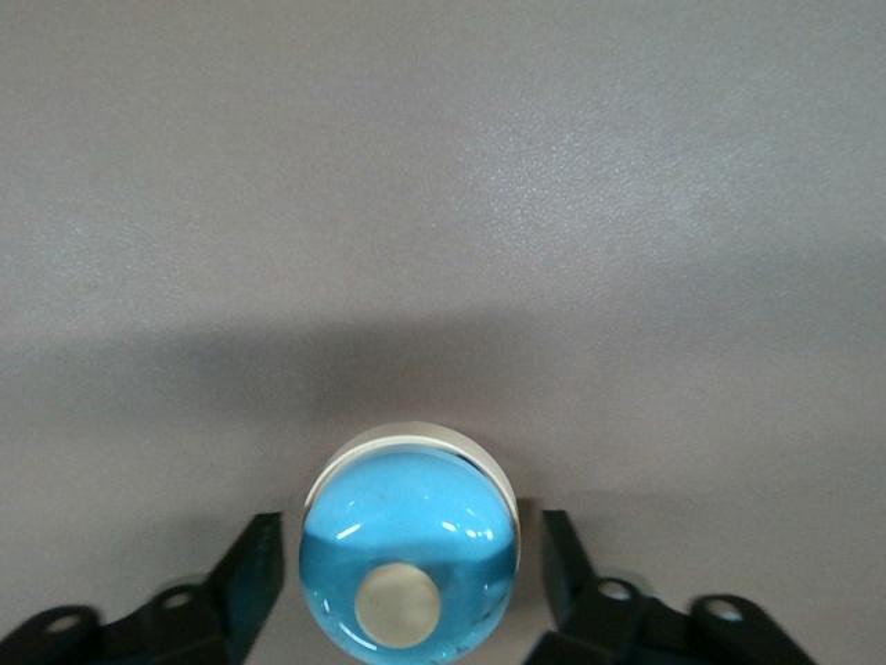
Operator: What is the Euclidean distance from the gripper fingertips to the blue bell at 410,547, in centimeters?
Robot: 4.4 cm
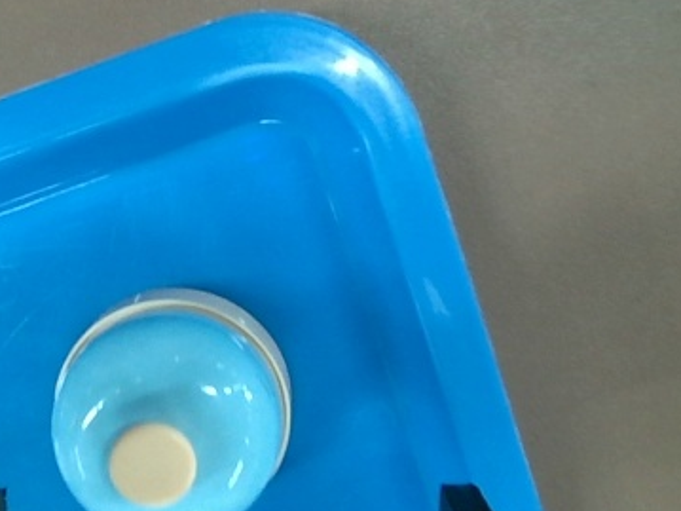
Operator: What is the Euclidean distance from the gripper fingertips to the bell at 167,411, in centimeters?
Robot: 2.3 cm
